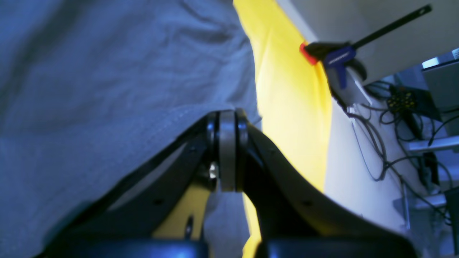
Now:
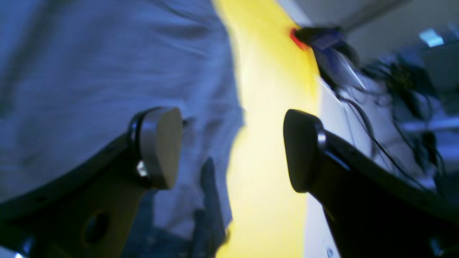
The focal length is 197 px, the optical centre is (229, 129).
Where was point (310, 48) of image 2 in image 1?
[319, 63]
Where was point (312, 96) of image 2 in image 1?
[323, 109]
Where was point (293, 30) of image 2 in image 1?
[302, 45]
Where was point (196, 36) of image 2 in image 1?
[216, 42]
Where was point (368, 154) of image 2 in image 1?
[377, 171]
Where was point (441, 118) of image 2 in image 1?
[443, 137]
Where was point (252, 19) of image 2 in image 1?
[266, 31]
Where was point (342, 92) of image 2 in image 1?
[348, 107]
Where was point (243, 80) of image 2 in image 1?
[260, 88]
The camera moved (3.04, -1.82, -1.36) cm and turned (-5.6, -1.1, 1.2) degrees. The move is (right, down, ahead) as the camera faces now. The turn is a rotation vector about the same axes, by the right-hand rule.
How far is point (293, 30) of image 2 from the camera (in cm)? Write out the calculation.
In image 1: (302, 45)
Lens distortion: small
Corrected for the turn = (302, 45) rotated by (5.6, 1.1, -1.2) degrees = (308, 19)
Disparity in x = 308 − 293 = 15 px
Pixels from centre = 308 − 229 = 79 px
Depth = (focal length × move right − pixels from centre × move ahead) ÷ disparity = (197 × 3.04 − 79 × (-1.36)) ÷ 15 = (598.88 − (-107.44)) ÷ 15 = 706.32 ÷ 15 = 47.1 cm
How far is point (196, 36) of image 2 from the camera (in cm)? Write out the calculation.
In image 1: (216, 42)
Lens distortion: small
Corrected for the turn = (216, 42) rotated by (5.6, 1.1, -1.2) degrees = (217, 18)
Disparity in x = 217 − 196 = 21 px
Pixels from centre = 217 − 229 = -12 px
Depth = (focal length × move right − pixels from centre × move ahead) ÷ disparity = (197 × 3.04 − (-12) × (-1.36)) ÷ 21 = (598.88 − 16.32) ÷ 21 = 582.56 ÷ 21 = 27.7 cm
